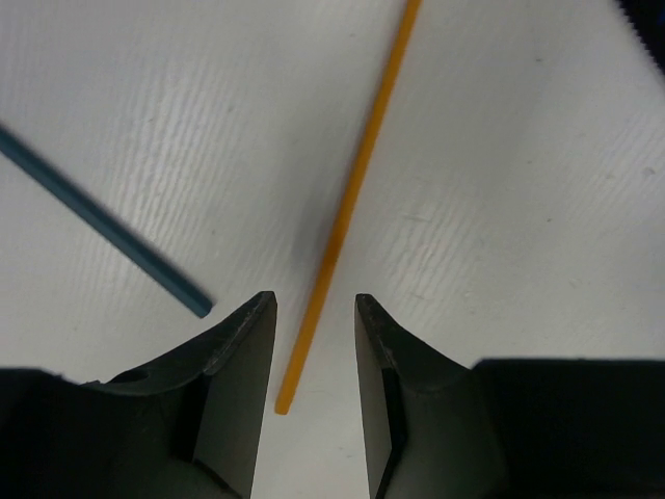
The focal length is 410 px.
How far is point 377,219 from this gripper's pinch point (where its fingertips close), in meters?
0.042

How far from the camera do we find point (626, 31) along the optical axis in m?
0.138

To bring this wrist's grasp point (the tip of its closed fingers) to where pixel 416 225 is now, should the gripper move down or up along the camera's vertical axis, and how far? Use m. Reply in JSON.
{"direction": "up", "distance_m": 0.029}

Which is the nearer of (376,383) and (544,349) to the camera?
(376,383)

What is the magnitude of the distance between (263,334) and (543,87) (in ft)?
0.430

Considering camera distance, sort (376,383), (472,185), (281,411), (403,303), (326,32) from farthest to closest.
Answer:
1. (281,411)
2. (403,303)
3. (472,185)
4. (326,32)
5. (376,383)

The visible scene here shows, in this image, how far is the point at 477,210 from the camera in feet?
0.535

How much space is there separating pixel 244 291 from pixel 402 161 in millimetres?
84

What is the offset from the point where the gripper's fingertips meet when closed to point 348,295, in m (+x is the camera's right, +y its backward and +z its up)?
(0.014, -0.027, 0.000)

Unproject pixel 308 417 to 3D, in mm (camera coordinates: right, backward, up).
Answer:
(-10, -206, -82)

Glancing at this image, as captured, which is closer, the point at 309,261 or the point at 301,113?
the point at 301,113

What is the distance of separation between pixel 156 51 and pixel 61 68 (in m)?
0.032

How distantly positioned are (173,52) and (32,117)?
0.055 metres

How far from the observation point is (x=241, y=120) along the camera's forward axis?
0.144 metres

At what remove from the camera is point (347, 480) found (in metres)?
0.229

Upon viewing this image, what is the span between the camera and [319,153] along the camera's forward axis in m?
0.150

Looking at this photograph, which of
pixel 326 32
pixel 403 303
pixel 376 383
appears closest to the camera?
pixel 376 383

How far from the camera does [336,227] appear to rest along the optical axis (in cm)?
16.3

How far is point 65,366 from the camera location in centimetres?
18.5

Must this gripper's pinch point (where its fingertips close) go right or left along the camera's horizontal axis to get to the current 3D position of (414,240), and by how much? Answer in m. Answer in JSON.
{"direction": "right", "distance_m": 0.041}

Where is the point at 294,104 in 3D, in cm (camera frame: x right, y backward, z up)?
(-1.2, -14.3, 5.3)

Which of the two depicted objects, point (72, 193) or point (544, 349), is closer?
point (72, 193)

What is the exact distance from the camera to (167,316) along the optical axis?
0.579 feet

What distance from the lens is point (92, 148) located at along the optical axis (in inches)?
5.71

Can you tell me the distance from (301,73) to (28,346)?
0.167 metres

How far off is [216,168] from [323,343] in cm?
9.0

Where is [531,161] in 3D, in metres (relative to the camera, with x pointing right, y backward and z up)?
(0.078, -0.156, 0.036)
